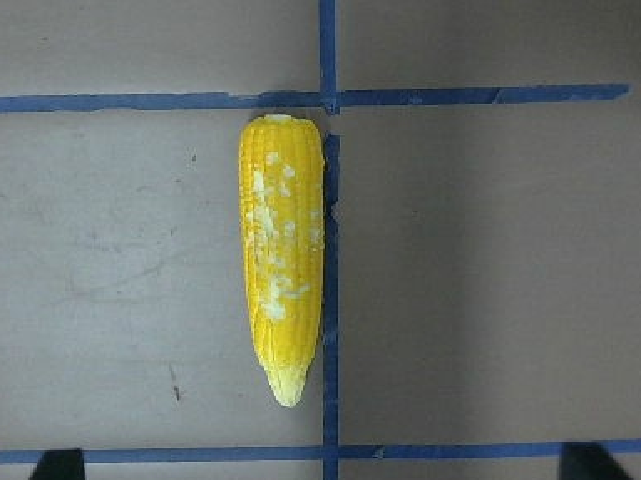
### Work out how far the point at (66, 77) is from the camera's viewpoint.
It's about 0.46 metres away.

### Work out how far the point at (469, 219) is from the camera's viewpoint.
It's about 0.50 metres away.

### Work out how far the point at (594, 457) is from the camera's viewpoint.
It's about 0.14 metres away.

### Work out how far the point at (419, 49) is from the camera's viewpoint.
It's about 0.47 metres away.

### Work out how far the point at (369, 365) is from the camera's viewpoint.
It's about 0.52 metres away.

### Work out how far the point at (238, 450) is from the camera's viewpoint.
It's about 0.53 metres away.

